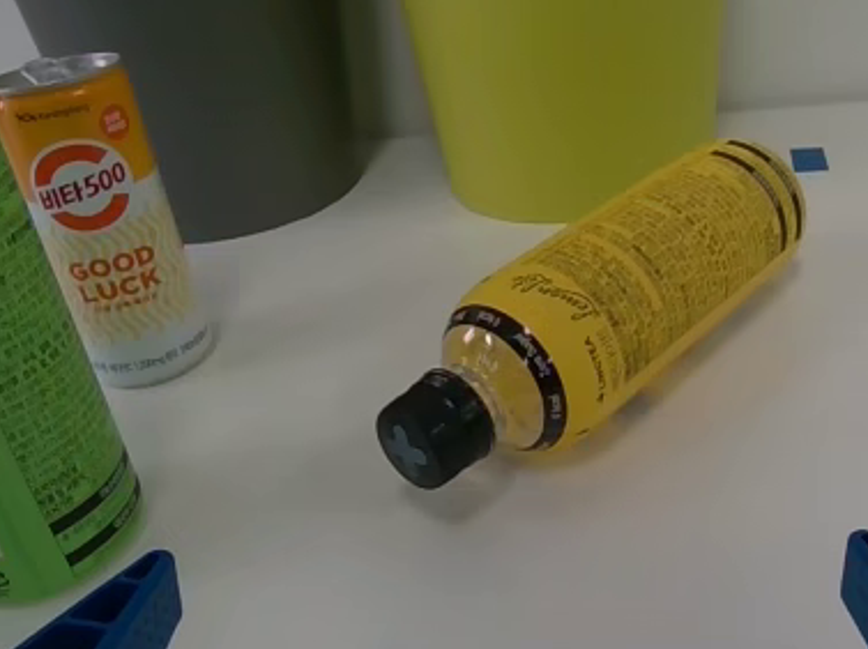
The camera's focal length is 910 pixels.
**Question:** Planning a pinch grasp on the yellow bottle: how wide is it?
**Answer:** ~59 mm.

**Question:** For the can at [79, 148] and the yellow bottle, which is farther from the camera?
**Answer:** The can.

